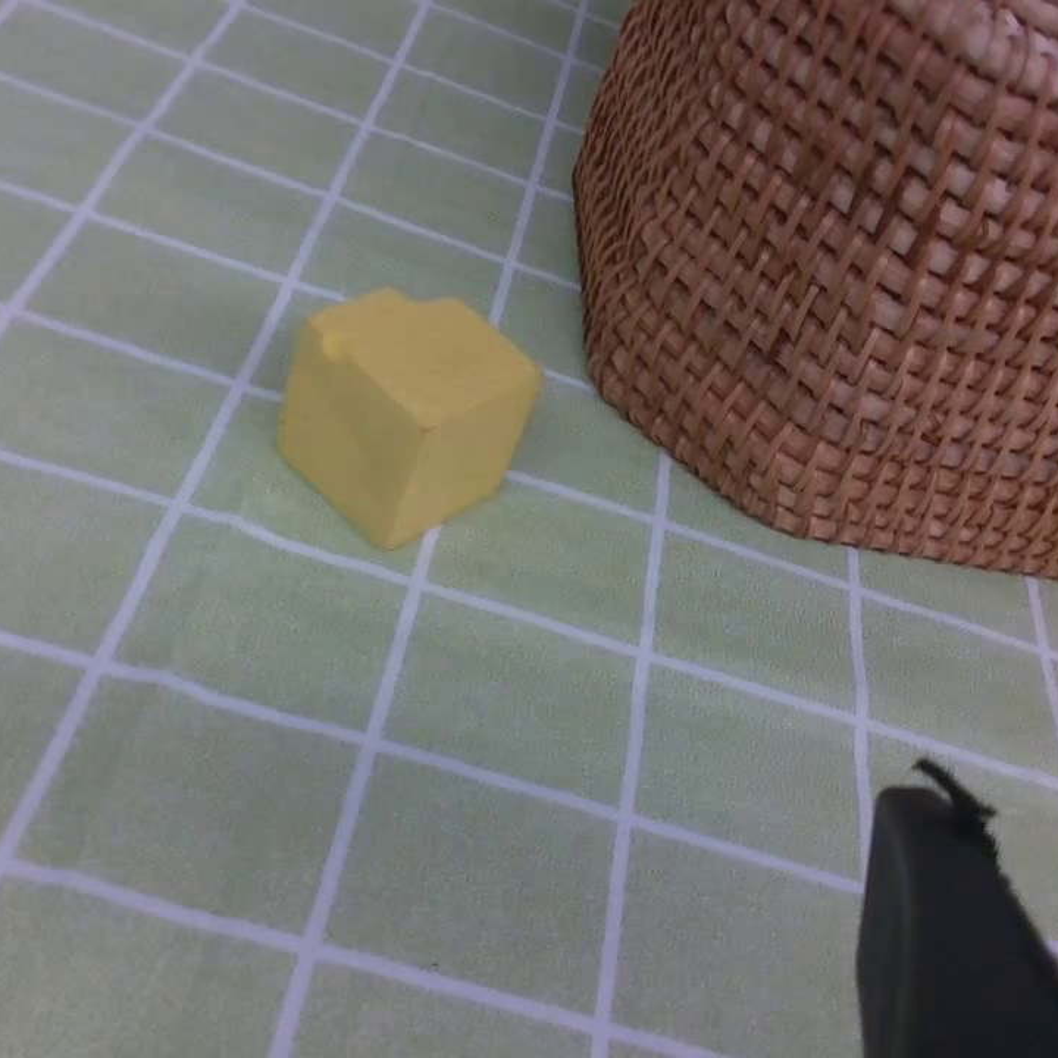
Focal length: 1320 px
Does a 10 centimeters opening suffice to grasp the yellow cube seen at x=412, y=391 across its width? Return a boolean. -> True
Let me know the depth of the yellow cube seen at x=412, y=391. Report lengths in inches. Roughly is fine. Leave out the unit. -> 10
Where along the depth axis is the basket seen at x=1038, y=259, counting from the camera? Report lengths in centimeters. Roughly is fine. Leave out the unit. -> 26
